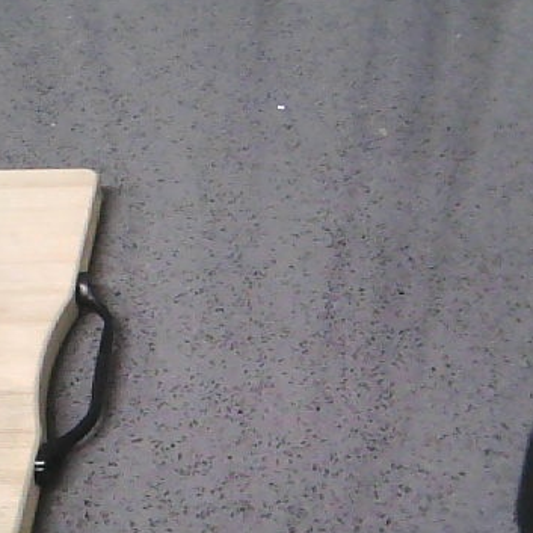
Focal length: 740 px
Can you tell me whether moving the gripper 0.26 metres forward would bring its fingertips beyond the black handle seen at <52, 452>? Yes or no?
yes
gripper needs to line up with the black handle seen at <52, 452>. which way should it move sideways, left or right?
left
